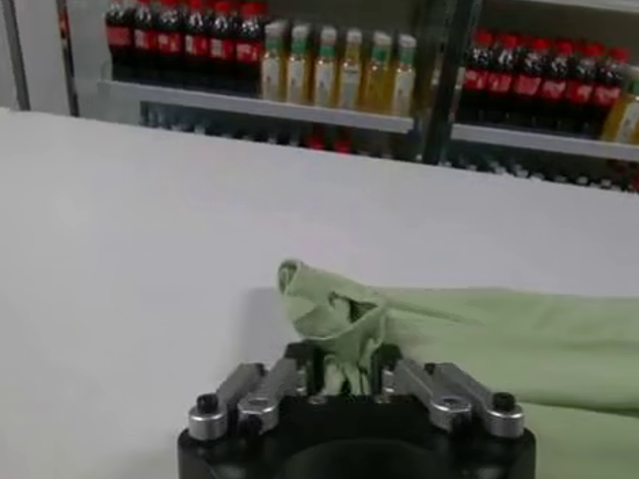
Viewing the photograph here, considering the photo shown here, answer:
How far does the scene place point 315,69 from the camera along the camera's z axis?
1.236 m

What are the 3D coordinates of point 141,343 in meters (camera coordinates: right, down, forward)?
(-0.098, 0.057, 0.243)

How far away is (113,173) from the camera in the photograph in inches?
17.39

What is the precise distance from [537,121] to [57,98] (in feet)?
6.335

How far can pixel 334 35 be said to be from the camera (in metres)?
1.215

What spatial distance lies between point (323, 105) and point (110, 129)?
0.789 metres

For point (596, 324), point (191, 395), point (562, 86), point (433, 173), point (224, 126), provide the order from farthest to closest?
point (224, 126) > point (562, 86) > point (433, 173) > point (596, 324) > point (191, 395)

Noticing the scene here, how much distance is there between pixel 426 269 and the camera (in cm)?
35.2

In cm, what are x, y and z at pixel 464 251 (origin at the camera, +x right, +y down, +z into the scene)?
(12.4, 1.1, 38.4)

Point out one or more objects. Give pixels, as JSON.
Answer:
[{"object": "green cloth", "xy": [347, 330]}]

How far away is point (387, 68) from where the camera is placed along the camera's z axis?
4.042 ft

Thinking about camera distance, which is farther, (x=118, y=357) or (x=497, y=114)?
(x=497, y=114)

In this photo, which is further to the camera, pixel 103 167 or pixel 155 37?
pixel 155 37

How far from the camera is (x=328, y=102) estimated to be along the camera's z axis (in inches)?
49.56

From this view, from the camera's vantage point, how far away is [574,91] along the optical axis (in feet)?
3.993

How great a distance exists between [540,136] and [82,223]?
3.990 feet

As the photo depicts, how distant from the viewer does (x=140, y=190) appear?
1.359 feet

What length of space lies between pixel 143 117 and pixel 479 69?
3.578 ft
